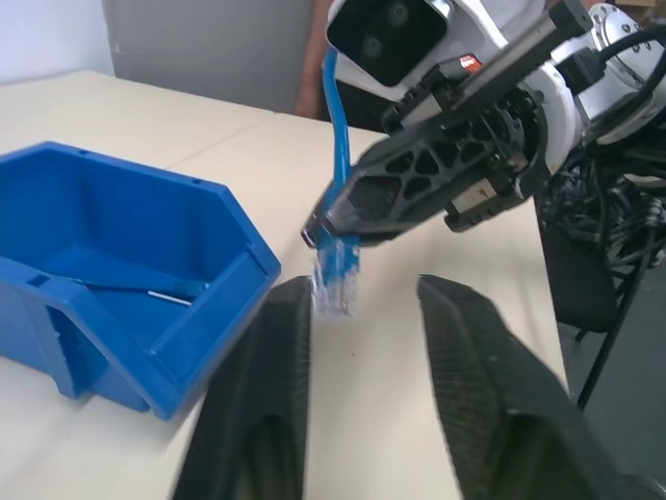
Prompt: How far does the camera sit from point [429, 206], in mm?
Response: 139 millimetres

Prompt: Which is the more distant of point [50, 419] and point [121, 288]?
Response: point [121, 288]

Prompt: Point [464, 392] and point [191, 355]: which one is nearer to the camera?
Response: point [464, 392]

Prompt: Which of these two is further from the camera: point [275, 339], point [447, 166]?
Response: point [447, 166]

